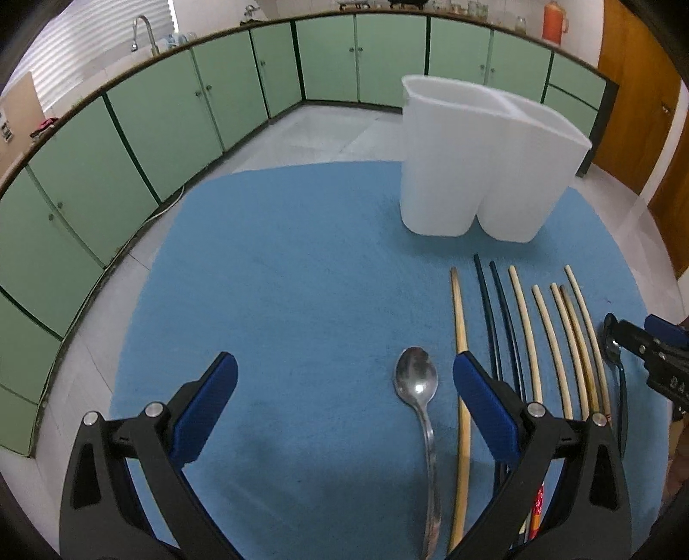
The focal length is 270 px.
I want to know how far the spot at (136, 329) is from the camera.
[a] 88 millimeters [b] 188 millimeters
[b] 188 millimeters
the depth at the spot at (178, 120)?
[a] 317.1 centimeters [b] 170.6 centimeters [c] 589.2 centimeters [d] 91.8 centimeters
[d] 91.8 centimeters
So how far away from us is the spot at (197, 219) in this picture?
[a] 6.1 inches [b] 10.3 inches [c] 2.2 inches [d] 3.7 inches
[b] 10.3 inches
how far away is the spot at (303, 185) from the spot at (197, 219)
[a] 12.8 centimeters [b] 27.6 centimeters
[a] 12.8 centimeters
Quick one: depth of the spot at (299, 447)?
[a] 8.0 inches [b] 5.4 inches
[b] 5.4 inches
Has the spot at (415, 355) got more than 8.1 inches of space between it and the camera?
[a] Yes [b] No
[b] No
